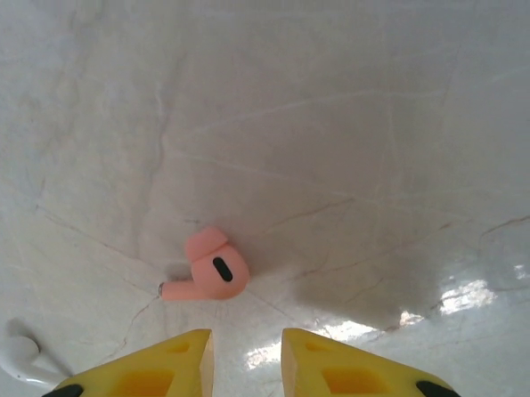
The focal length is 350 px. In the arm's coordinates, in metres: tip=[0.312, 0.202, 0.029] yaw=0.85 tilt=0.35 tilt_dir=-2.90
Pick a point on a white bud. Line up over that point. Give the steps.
White bud: at (21, 358)
Going straight down, the gripper lands at: (262, 313)
Error right in the picture ≈ -0.100 m
Error up in the picture ≈ -0.033 m
Picture right, in the arm's axes = (cos(yaw), sin(yaw)) = (cos(0.85), sin(0.85)) = (0.660, 0.751)
Picture up, in the arm's axes = (-sin(yaw), cos(yaw)) = (-0.751, 0.660)
Move = error right × picture right + error up × picture up = -0.100 × (0.660, 0.751) + (-0.033) × (-0.751, 0.660) = (-0.041, -0.097) m
Target = tip + move = (0.312, 0.202) + (-0.041, -0.097) = (0.271, 0.105) m
Length of the move = √((-0.041)² + (-0.097)²) = 0.105 m
Lined up already (within 0.02 m)? 0.105 ≥ 0.02, so no
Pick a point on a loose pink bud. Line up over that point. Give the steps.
Loose pink bud: at (207, 272)
Going straight down, the gripper lands at: (262, 313)
Error right in the picture ≈ -0.013 m
Error up in the picture ≈ 0.016 m
Picture right, in the arm's axes = (cos(yaw), sin(yaw)) = (cos(0.85), sin(0.85)) = (0.660, 0.751)
Picture up, in the arm's axes = (-sin(yaw), cos(yaw)) = (-0.751, 0.660)
Move = error right × picture right + error up × picture up = -0.013 × (0.660, 0.751) + 0.016 × (-0.751, 0.660) = (-0.021, 0.001) m
Target = tip + move = (0.312, 0.202) + (-0.021, 0.001) = (0.291, 0.203) m
Length of the move = √((-0.021)² + 0.001²) = 0.021 m
Lined up already (within 0.02 m)? 0.021 ≥ 0.02, so no
